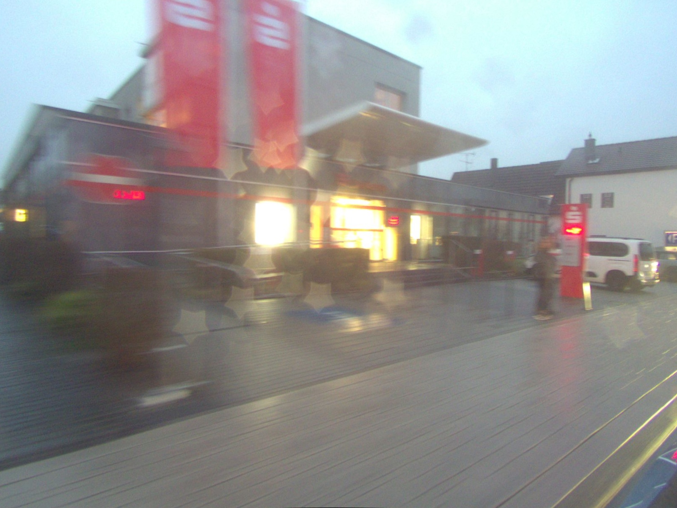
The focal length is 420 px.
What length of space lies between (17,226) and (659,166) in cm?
3547

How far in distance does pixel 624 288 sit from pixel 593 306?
18.4ft

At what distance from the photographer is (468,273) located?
55.8 ft

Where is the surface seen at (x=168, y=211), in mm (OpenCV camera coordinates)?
(-4547, -1083, 11149)

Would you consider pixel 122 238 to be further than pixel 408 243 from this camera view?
No

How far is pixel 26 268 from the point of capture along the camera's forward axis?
7.82 meters

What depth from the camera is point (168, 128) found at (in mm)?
3579

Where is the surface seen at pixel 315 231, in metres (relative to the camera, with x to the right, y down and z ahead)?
(-0.79, -0.75, 14.54)

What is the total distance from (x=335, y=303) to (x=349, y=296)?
56.3 inches

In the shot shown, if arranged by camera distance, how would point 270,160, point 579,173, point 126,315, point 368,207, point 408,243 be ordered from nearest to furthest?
1. point 126,315
2. point 270,160
3. point 368,207
4. point 408,243
5. point 579,173

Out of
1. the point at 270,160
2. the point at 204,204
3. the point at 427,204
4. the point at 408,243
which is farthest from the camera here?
the point at 427,204

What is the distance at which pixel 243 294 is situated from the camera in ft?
30.7

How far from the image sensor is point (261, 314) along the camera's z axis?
735 centimetres

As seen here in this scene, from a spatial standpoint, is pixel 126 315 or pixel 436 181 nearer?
pixel 126 315

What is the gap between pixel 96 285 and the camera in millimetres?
4298

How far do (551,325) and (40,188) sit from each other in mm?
8170

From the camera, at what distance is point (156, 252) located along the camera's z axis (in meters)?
11.0

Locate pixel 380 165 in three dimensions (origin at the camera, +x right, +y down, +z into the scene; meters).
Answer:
(1.91, -3.91, 19.25)

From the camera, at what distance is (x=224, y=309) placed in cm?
756

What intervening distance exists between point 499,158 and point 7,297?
3506 cm

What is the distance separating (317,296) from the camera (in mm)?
9876

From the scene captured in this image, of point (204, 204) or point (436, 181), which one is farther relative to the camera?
point (436, 181)

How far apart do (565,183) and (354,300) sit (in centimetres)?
2801
